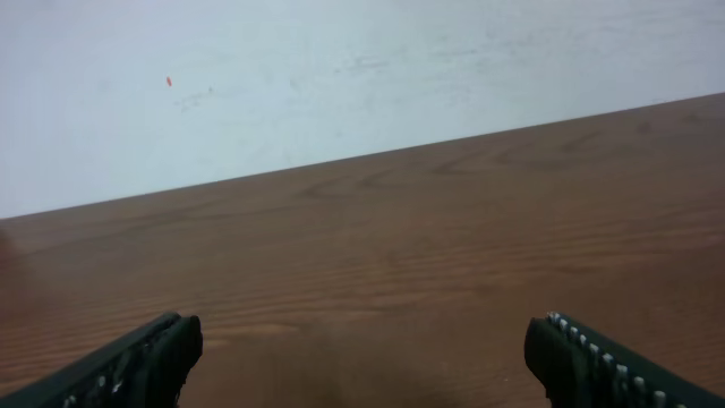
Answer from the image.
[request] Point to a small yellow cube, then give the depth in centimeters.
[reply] I can't answer that: there isn't a small yellow cube in the photo.
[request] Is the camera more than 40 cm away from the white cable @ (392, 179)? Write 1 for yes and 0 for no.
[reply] I can't tell, because I don't see any white cable.
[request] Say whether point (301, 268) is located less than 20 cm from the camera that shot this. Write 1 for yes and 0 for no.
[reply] 0
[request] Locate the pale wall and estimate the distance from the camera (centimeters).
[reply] (341, 68), 55.7 cm
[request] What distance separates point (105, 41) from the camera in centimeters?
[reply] Close to 50.5 cm.
